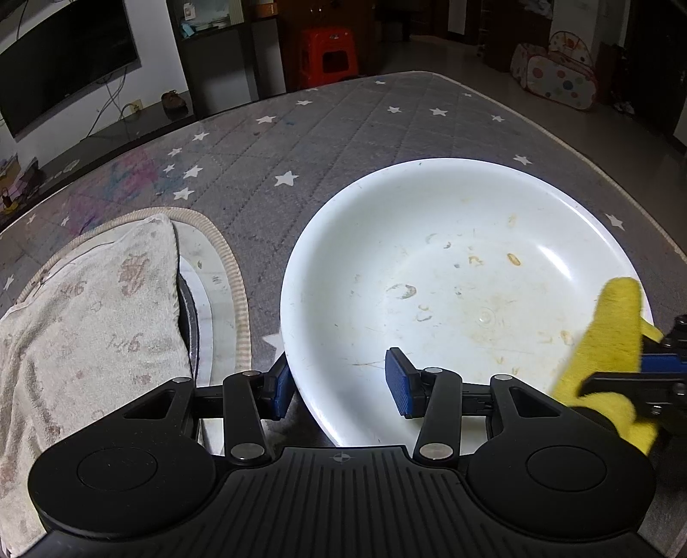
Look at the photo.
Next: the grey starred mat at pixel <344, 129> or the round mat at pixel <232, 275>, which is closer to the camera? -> the round mat
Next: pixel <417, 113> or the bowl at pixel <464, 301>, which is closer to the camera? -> the bowl at pixel <464, 301>
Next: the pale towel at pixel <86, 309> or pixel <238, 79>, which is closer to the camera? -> the pale towel at pixel <86, 309>
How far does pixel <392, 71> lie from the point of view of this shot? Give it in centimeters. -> 224.1 cm
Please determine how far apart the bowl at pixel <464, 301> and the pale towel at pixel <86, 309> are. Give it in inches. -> 11.4 in
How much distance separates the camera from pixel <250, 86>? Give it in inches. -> 65.2 in
